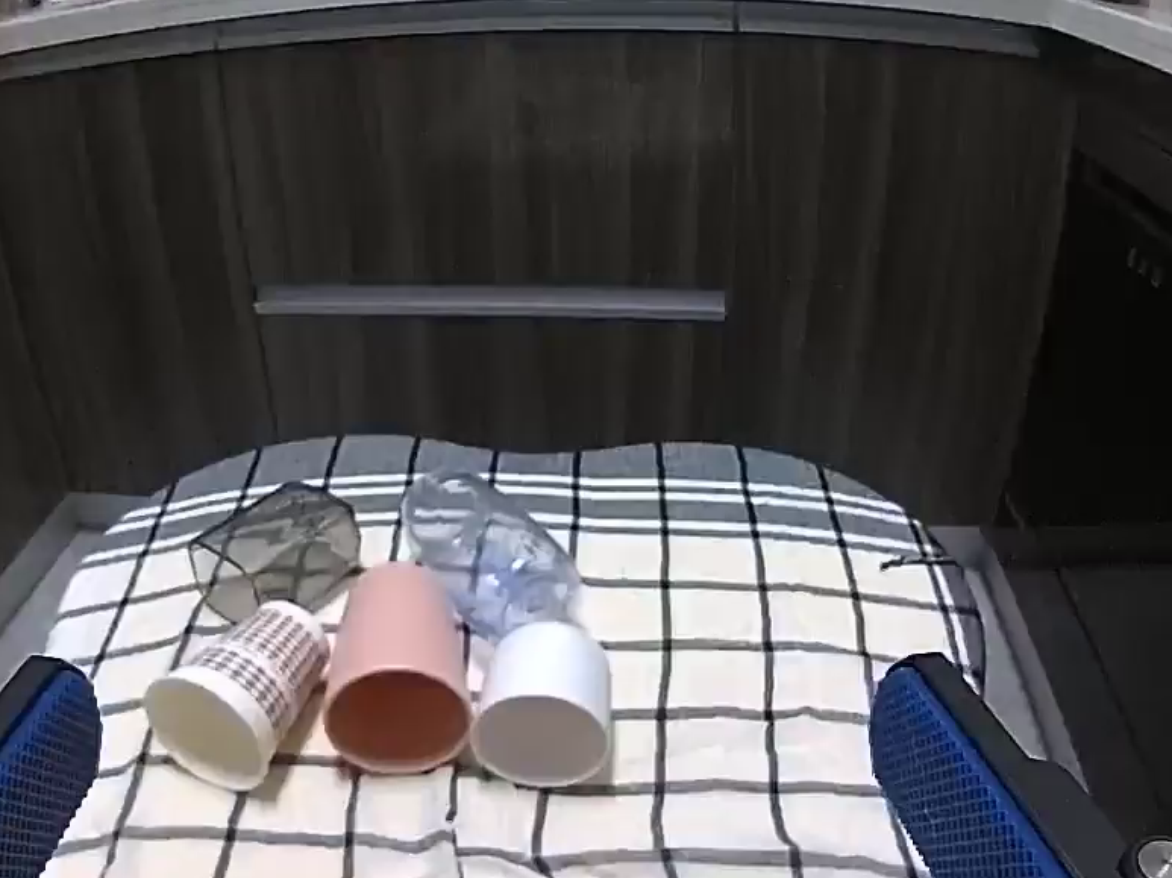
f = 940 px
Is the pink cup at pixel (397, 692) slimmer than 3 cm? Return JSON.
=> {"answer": false}
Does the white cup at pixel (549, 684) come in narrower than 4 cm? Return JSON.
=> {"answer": false}
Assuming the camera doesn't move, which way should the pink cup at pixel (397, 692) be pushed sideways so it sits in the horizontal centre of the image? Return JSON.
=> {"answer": "right"}
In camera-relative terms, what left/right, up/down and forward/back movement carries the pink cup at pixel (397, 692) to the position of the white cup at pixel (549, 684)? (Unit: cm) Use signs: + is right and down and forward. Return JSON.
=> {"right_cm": 7, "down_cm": -2, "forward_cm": -4}
